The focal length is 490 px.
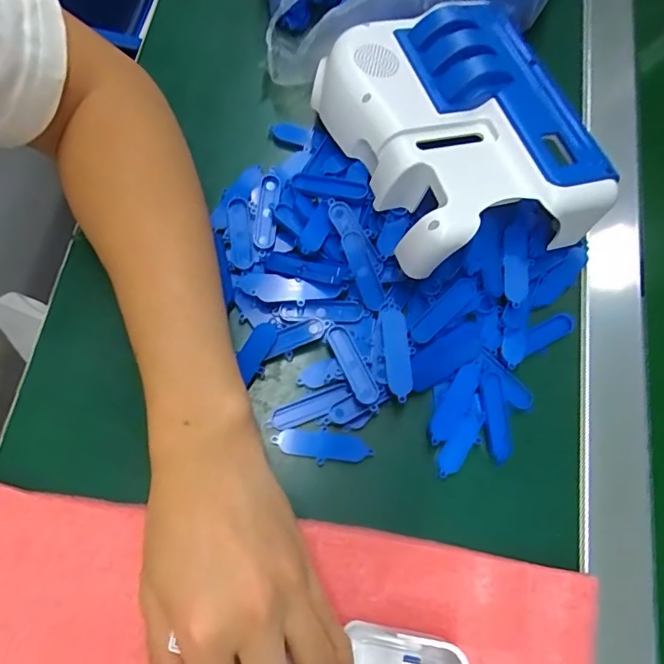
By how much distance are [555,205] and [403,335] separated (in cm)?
11.1

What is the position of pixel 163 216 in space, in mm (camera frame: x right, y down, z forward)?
(-92, -63, 265)

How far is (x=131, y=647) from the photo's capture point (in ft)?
0.79

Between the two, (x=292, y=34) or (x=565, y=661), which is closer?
(x=565, y=661)

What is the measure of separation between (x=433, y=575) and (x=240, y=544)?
11.4 cm

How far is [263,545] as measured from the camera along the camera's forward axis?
215 millimetres

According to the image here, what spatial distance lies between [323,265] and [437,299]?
73 millimetres

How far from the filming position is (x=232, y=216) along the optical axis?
0.33 meters

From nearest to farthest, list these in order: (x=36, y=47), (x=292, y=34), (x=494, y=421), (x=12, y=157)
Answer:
(x=36, y=47)
(x=494, y=421)
(x=292, y=34)
(x=12, y=157)

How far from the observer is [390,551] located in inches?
10.40

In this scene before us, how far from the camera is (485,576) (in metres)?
0.26

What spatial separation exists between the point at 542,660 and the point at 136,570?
8.53 inches

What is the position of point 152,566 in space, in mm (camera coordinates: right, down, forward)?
(-82, 107, 214)

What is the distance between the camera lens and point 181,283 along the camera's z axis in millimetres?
260

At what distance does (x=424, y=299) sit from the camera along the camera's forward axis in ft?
1.00

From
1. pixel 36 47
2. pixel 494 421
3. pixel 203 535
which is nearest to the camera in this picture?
pixel 203 535

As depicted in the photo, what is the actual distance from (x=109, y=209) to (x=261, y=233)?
96 mm

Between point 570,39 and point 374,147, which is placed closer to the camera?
point 374,147

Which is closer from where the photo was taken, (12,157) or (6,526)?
(6,526)

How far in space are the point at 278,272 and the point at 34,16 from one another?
0.569ft

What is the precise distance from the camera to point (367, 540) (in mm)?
266

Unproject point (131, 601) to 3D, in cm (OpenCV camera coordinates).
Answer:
(-10.6, 14.1, 24.6)

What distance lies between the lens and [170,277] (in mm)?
259
